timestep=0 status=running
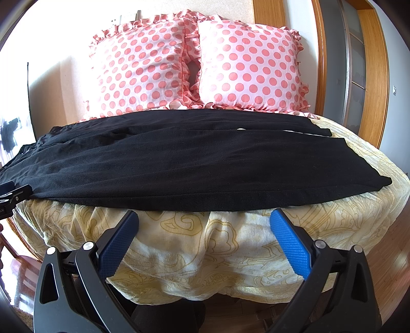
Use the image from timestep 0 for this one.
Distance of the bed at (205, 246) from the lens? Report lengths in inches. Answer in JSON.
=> {"estimate_in": 3.8}
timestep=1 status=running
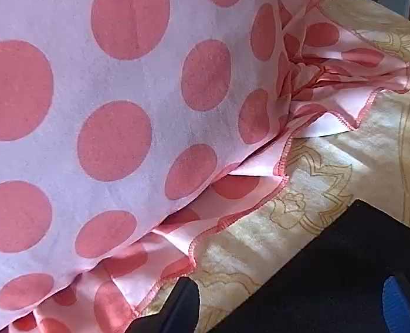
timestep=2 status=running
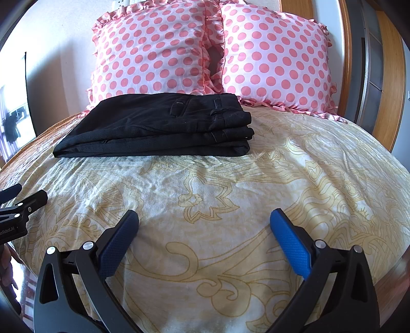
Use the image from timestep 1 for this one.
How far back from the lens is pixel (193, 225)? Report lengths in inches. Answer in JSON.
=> {"estimate_in": 6.7}
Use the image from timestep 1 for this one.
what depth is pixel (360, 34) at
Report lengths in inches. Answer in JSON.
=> {"estimate_in": 9.3}
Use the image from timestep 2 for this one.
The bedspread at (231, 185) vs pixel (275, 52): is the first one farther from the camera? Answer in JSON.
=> {"estimate": false}
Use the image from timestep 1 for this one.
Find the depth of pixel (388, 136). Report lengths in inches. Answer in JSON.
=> {"estimate_in": 7.0}
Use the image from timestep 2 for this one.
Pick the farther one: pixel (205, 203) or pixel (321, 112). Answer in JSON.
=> {"estimate": "pixel (321, 112)"}
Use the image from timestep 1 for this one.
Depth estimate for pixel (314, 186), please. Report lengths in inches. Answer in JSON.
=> {"estimate_in": 6.7}
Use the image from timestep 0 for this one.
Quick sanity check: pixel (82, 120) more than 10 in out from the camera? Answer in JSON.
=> {"estimate": true}
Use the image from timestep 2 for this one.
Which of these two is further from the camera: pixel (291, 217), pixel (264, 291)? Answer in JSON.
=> {"estimate": "pixel (291, 217)"}
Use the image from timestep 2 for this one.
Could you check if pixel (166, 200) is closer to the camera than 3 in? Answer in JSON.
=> {"estimate": false}
